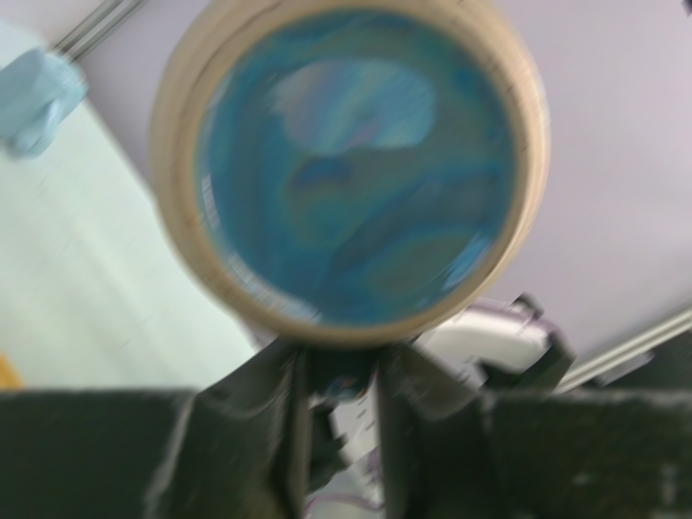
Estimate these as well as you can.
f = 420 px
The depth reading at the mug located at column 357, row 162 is 93 mm.
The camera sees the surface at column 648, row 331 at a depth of 779 mm.
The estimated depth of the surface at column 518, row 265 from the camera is 788 mm.
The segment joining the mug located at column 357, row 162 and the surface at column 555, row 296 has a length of 805 mm.
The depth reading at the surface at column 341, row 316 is 99 mm.
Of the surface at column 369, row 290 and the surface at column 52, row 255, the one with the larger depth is the surface at column 52, row 255.
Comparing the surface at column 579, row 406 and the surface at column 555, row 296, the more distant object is the surface at column 555, row 296.
